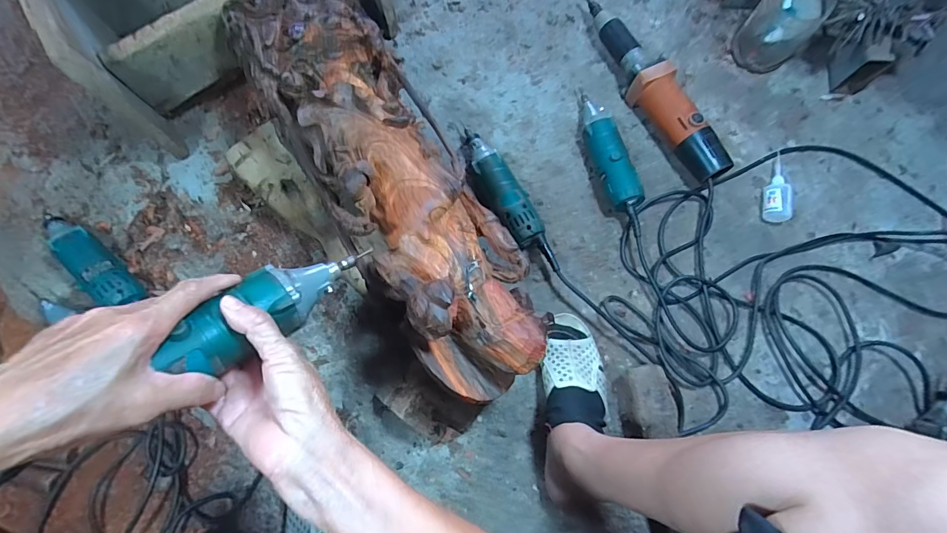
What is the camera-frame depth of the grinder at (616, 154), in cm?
66.4
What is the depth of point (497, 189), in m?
0.62
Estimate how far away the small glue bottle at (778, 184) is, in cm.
66.5
